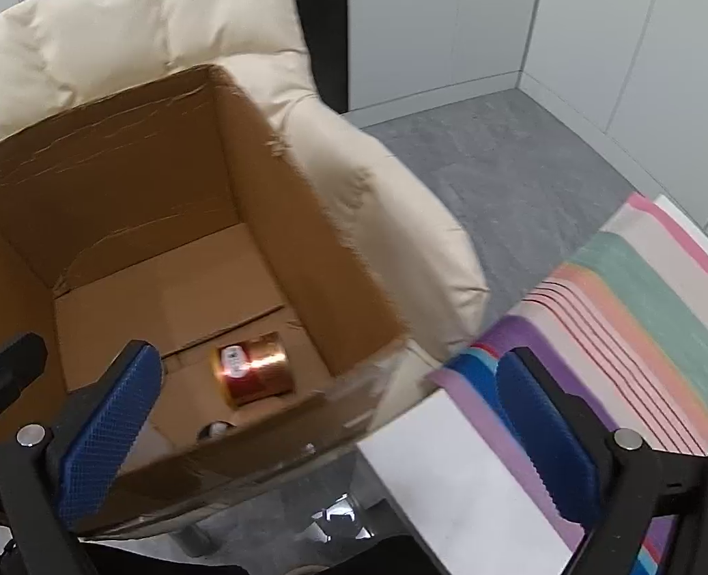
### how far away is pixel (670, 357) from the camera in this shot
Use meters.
0.353 m

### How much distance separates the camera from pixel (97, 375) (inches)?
14.5 in

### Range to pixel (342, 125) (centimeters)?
43.1 cm

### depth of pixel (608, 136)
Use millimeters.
1137 mm

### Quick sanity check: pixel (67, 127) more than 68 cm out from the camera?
No

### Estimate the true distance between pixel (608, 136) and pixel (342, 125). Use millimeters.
1151 mm

